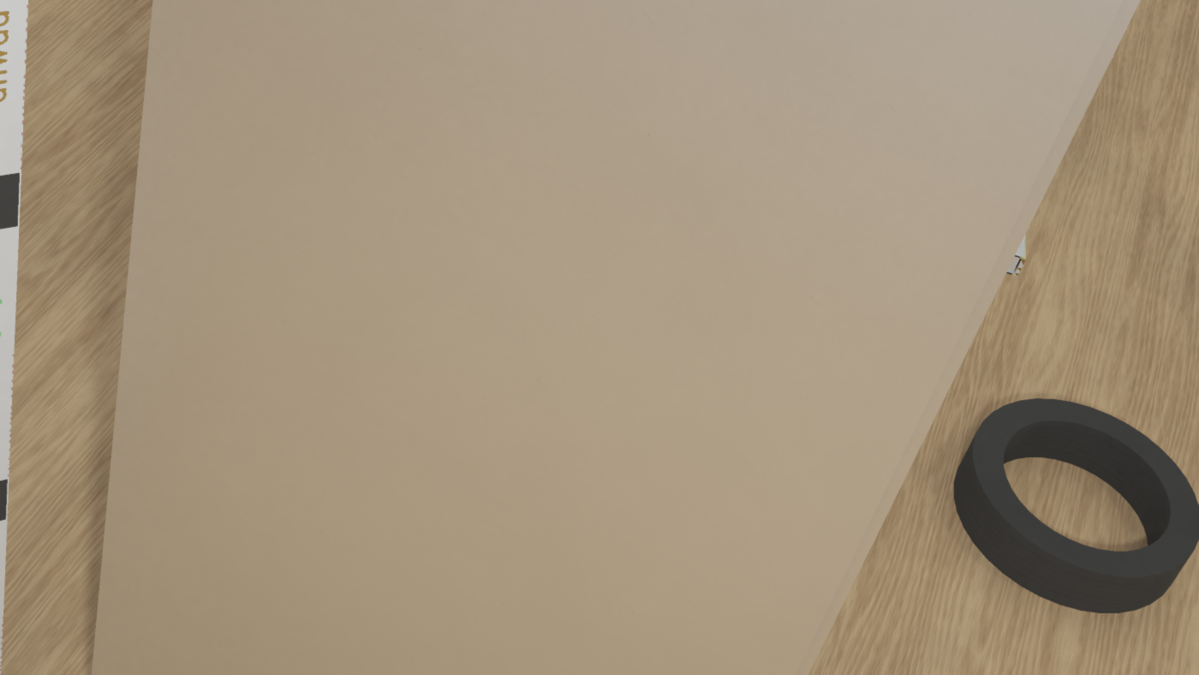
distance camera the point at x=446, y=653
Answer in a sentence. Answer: The point at x=446, y=653 has a depth from the camera of 552 millimetres.
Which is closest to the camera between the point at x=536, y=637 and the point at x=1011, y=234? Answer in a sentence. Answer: Of the point at x=536, y=637 and the point at x=1011, y=234, nearest the camera position is the point at x=1011, y=234.
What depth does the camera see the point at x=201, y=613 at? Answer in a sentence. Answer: The point at x=201, y=613 lies at roughly 574 millimetres from the camera.
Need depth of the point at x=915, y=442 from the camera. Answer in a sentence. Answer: From where the picture was taken, the point at x=915, y=442 is about 460 millimetres away.
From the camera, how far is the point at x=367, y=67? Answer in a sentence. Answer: The distance between the lens and the point at x=367, y=67 is 436 millimetres.
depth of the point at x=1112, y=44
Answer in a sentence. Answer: Relative to the camera, the point at x=1112, y=44 sits at a depth of 384 millimetres.
